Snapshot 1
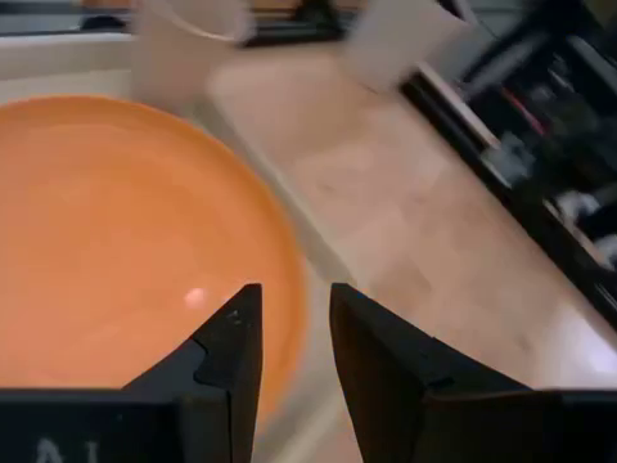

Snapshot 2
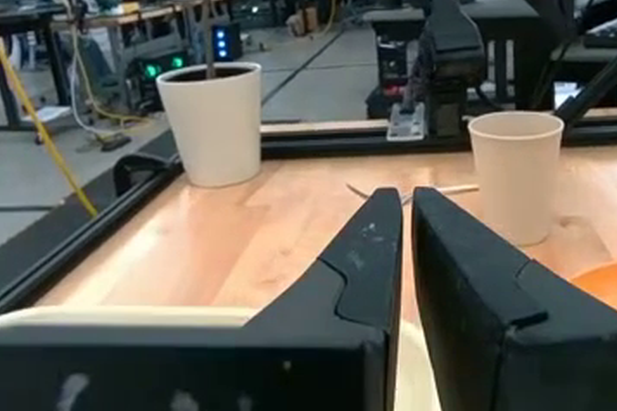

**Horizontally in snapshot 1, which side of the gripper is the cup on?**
Left

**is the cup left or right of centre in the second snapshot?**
Right

